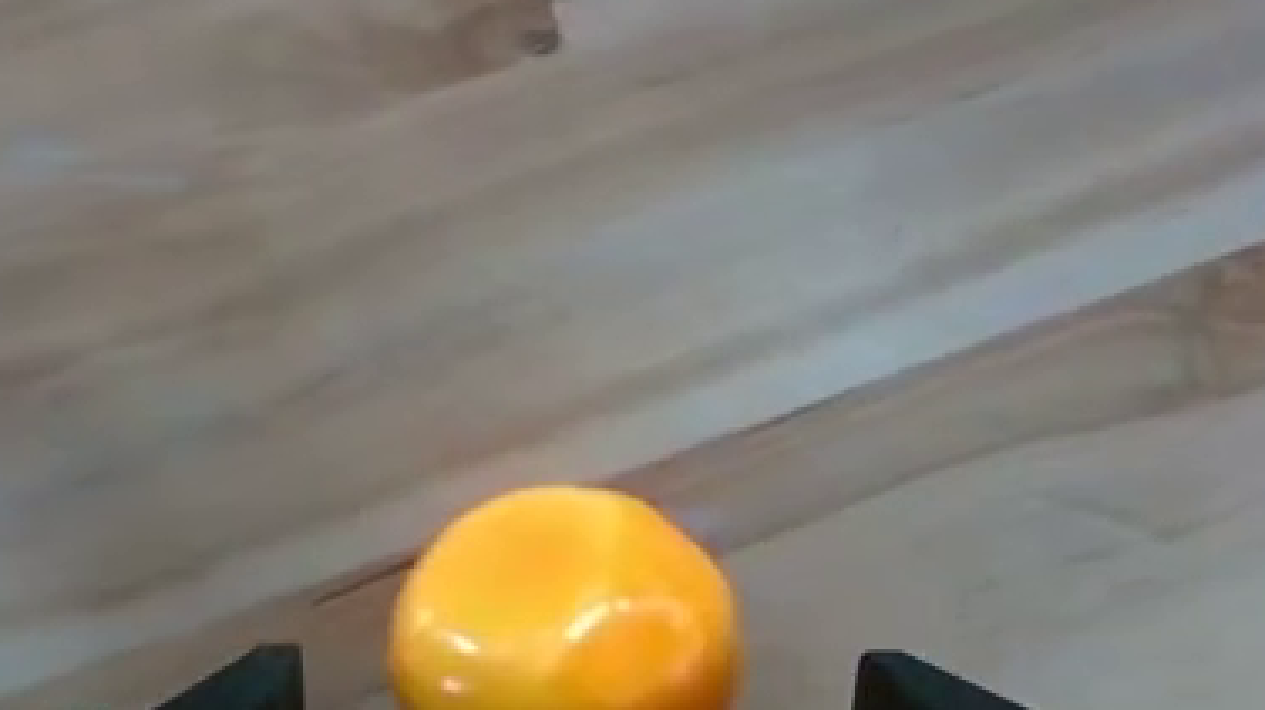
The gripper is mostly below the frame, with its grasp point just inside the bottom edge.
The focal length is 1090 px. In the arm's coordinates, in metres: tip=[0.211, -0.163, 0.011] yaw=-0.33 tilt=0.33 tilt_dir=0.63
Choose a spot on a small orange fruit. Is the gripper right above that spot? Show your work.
Small orange fruit: at (570, 644)
Going straight down, the gripper lands at: (575, 699)
Gap right in the image ≈ -0.005 m
Gap up in the image ≈ 0.009 m
Image right, in the arm's axes = (cos(yaw), sin(yaw)) = (cos(-0.33), sin(-0.33)) = (0.946, -0.324)
Image up, in the arm's axes = (-sin(yaw), cos(yaw)) = (0.324, 0.946)
Move = gap right × image right + gap up × image up = -0.005 × (0.946, -0.324) + 0.009 × (0.324, 0.946) = (-0.002, 0.010) m
New position = tip + move = (0.211, -0.163) + (-0.002, 0.010) = (0.209, -0.153) m
Distance to move = √((-0.002)² + 0.010²) = 0.010 m
Lined up (within 0.02 m)? 0.010 < 0.02, so yes
